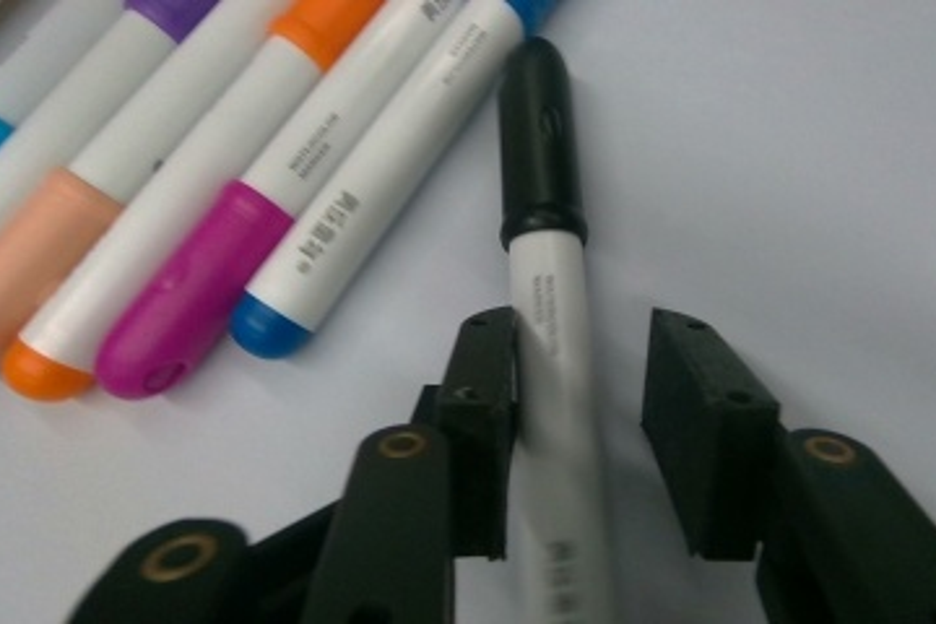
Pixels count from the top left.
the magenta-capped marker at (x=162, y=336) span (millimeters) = 47
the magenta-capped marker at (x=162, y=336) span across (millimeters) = 16
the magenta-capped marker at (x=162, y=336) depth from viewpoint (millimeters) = 108
